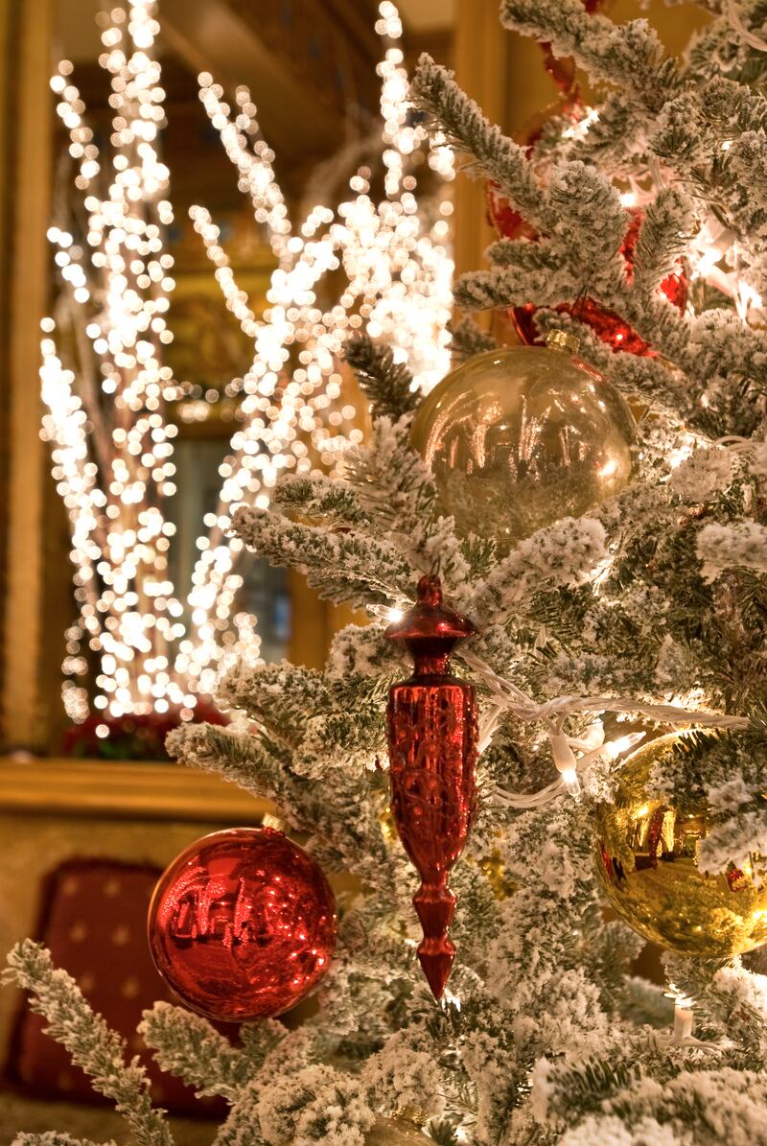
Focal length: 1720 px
To grasp the gold ball ornament @ <522, 439>, what opening width is needed?
a. 0.094 m b. 0.043 m c. 0.206 m
a. 0.094 m
0.08 m wide hole, the red finial ornament @ <431, 765> pass or not
a. No b. Yes
b. Yes
Figure out the length of the red finial ornament @ <431, 765>.
a. 0.353 m b. 0.179 m c. 0.046 m d. 0.091 m
b. 0.179 m
How far does the camera sit from the red finial ornament @ <431, 765>?
a. 2.079 m b. 1.233 m c. 0.731 m
c. 0.731 m
